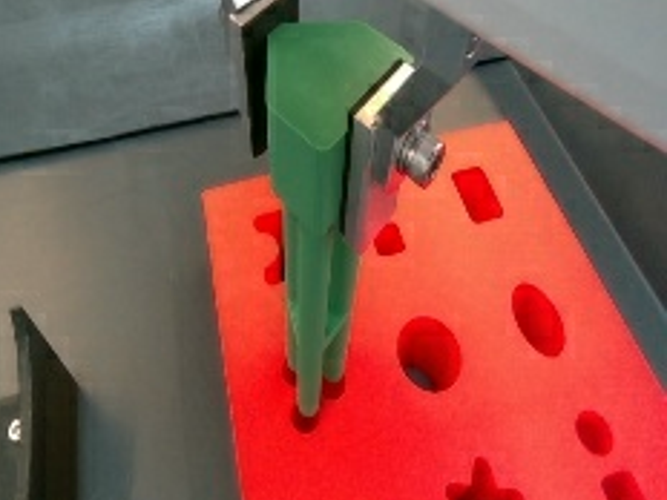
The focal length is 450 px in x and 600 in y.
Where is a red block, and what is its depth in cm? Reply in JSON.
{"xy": [493, 452], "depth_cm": 22.4}
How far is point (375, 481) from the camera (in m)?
0.218
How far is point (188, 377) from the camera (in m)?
0.295
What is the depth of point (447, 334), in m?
0.257
